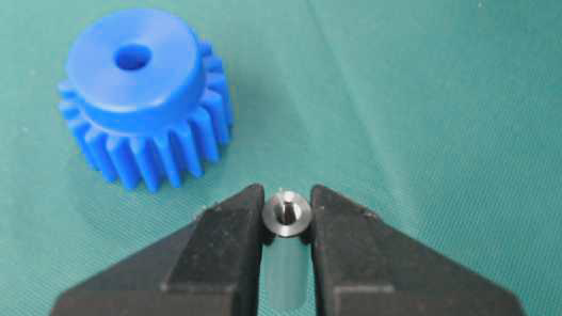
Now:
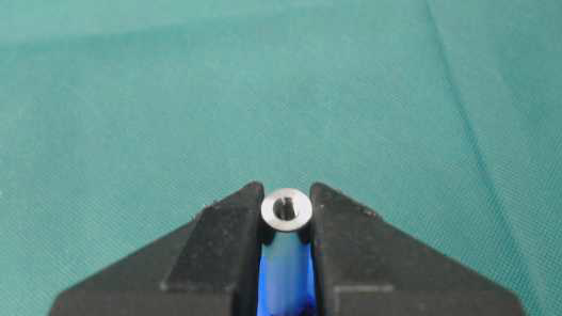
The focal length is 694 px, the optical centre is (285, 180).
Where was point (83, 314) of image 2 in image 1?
on the gripper
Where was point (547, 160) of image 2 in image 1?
out of view
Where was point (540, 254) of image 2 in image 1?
[344, 39]
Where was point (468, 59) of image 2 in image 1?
out of view
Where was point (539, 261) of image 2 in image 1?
[343, 43]
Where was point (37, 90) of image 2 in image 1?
out of view
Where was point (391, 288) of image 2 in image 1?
on the gripper
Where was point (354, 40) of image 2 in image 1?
out of view
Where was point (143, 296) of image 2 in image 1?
on the gripper
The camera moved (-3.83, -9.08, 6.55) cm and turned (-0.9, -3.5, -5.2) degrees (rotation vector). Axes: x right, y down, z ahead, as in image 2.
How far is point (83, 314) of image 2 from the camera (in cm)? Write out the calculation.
In image 1: it moves with the camera, so can't triangulate
Estimated depth ≈ 8.7 cm
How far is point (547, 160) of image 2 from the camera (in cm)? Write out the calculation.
In image 1: out of view, so can't triangulate
Estimated depth ≈ 26.3 cm
